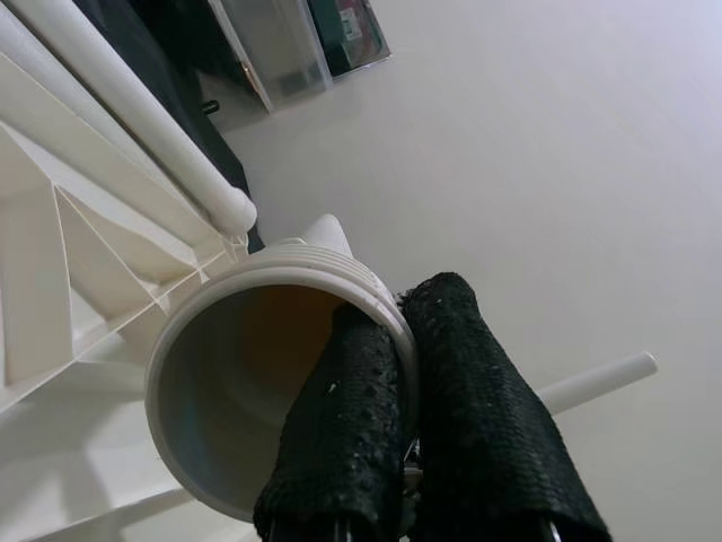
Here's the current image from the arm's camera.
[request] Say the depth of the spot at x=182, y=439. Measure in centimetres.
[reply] 9.1 centimetres.
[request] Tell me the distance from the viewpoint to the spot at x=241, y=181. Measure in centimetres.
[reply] 85.1 centimetres.
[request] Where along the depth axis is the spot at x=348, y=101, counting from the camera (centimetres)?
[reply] 94.8 centimetres.
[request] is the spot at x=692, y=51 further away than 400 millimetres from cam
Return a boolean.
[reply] True
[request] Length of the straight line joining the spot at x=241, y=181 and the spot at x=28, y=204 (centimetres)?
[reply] 63.7 centimetres.
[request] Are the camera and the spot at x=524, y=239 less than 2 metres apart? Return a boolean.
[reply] True
